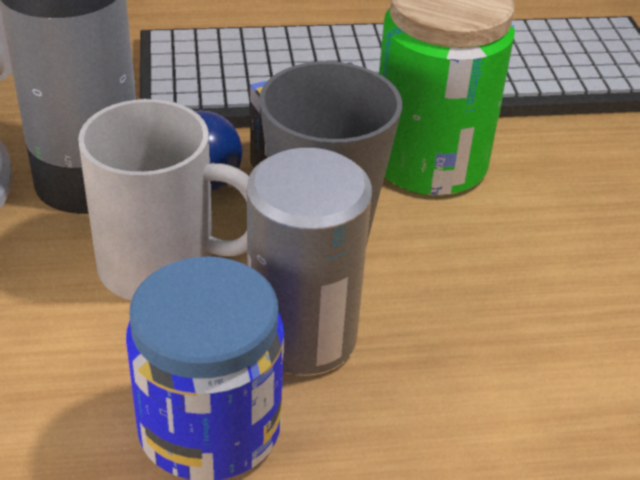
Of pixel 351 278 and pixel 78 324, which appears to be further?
pixel 78 324

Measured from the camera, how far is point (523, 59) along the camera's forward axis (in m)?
0.834

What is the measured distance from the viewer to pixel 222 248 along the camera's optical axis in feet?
2.063

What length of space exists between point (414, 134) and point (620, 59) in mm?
254

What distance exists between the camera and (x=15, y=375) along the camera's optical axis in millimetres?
581

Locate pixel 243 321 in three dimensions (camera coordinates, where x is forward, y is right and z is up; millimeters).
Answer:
(487, -37, -39)

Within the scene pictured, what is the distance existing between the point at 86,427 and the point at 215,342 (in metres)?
0.125

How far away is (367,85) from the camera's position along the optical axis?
0.631 m

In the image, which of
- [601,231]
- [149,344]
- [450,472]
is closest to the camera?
[149,344]

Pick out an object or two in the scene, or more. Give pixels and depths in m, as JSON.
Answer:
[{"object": "mug", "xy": [151, 202], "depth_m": 0.575}]

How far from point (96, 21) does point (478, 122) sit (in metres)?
0.257

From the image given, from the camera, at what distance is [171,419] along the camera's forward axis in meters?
0.496

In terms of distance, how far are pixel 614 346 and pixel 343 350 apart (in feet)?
0.558

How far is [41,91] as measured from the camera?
62.4 cm

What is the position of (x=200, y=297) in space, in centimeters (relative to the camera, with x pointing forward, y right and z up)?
(49.8, -5.9, -2.8)

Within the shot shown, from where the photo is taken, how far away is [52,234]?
671 millimetres

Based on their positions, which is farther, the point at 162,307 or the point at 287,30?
the point at 287,30

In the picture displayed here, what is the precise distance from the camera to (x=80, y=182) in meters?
0.670
